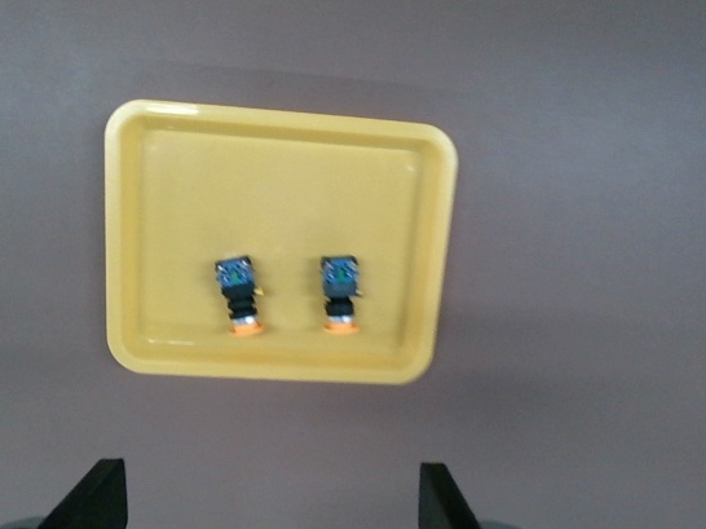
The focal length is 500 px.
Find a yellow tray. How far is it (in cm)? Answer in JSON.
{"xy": [282, 157], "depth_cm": 49.8}
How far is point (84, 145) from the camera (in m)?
0.483
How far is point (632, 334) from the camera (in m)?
0.559
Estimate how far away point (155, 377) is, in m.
0.535
